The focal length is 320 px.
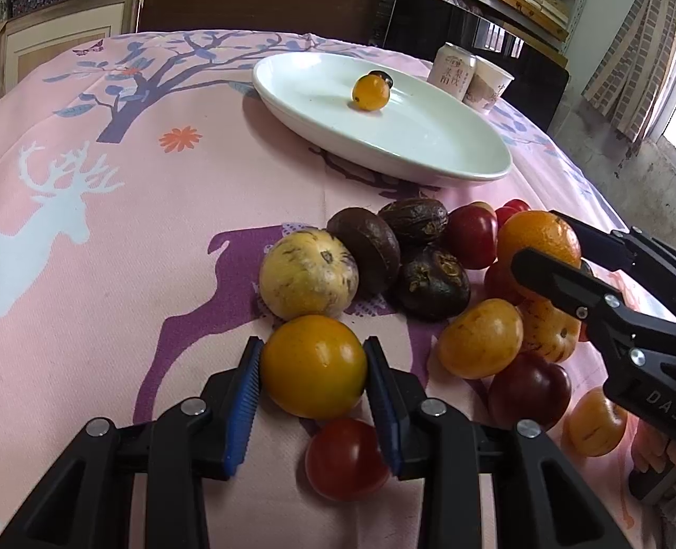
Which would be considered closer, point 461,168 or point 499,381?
point 499,381

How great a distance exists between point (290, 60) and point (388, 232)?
0.866ft

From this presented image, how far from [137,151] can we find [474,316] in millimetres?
232

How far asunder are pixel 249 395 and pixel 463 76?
1.648 ft

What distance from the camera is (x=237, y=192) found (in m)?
0.183

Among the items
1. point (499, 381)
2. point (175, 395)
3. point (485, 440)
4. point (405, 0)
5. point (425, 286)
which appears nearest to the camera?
point (485, 440)

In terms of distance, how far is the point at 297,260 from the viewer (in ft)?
0.387

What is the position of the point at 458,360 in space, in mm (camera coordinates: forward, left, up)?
(128, -51, -36)

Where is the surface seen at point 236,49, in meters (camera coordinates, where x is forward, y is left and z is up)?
(0.364, 0.138, 0.322)

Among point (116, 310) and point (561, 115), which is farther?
point (561, 115)

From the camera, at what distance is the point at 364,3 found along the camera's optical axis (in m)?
0.854

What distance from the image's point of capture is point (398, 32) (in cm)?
239.9

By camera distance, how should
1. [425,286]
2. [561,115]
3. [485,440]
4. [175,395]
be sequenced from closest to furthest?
[485,440] → [175,395] → [425,286] → [561,115]

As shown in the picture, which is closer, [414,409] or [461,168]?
[414,409]

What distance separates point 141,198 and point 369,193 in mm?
147

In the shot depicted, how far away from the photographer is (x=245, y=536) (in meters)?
0.082

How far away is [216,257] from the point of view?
5.96 inches

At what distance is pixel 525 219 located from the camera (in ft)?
0.444

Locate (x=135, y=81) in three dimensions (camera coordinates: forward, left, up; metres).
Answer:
(0.254, 0.216, 0.211)

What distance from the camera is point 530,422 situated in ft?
0.229

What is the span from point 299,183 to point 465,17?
9.407 ft

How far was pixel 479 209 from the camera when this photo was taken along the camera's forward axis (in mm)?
179

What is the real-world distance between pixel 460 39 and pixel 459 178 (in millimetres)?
2774
